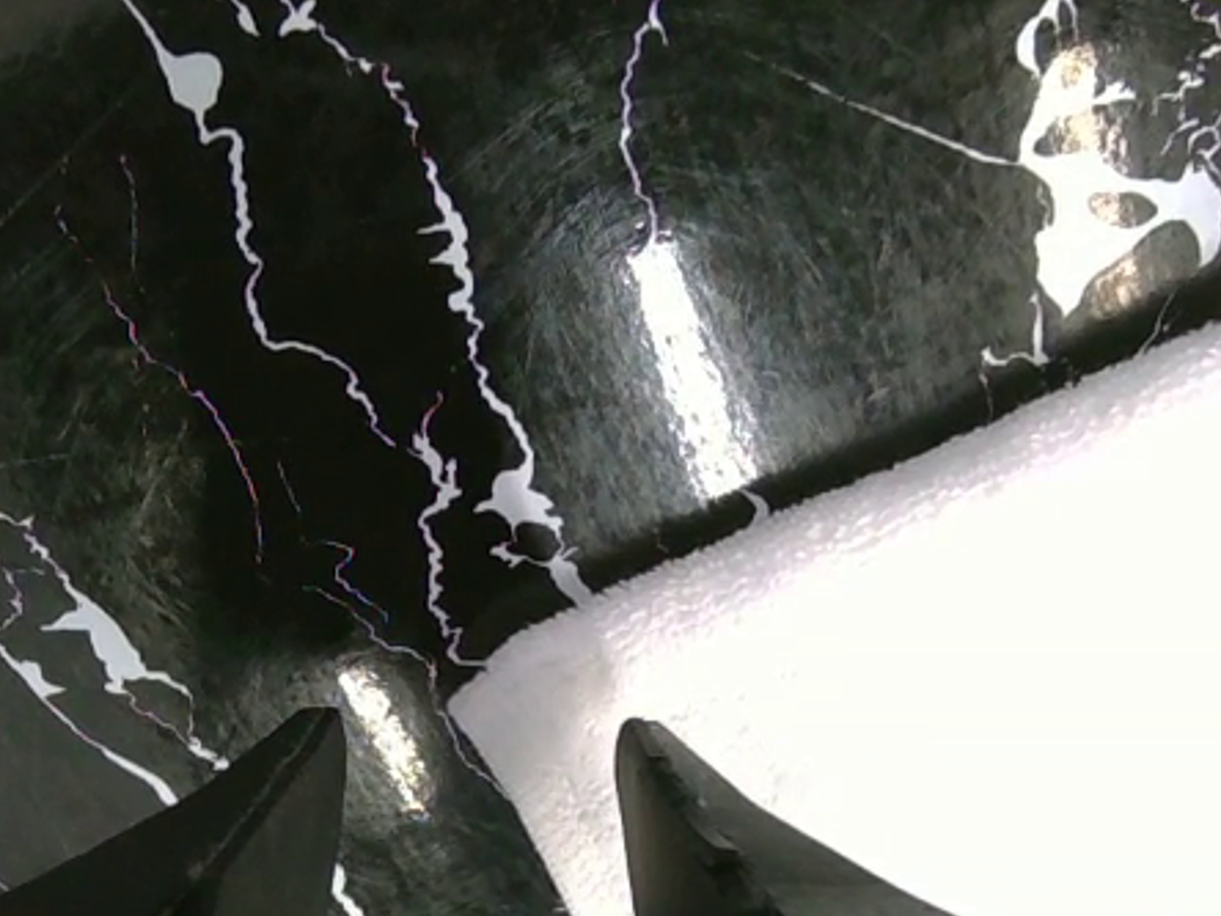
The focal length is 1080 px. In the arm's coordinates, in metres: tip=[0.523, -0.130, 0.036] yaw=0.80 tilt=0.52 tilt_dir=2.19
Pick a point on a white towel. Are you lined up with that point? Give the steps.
White towel: pixel (1049, 667)
Going straight down, the gripper lands at: (468, 680)
Gap right in the picture ≈ 0.096 m
Gap up in the picture ≈ 0.000 m
Picture right, in the arm's axes = (cos(yaw), sin(yaw)) = (cos(0.80), sin(0.80)) = (0.697, 0.717)
Picture up, in the arm's axes = (-sin(yaw), cos(yaw)) = (-0.717, 0.697)
Move = gap right * picture right + gap up * picture up = 0.096 * (0.697, 0.717) + 0.000 * (-0.717, 0.697) = (0.067, 0.069) m
Goal = tip + move = (0.523, -0.130) + (0.067, 0.069) = (0.590, -0.061) m
Distance to move = sqrt(0.067^2 + 0.069^2) = 0.096 m
Lined up (within 0.02 m)? 0.096 >= 0.02, so no
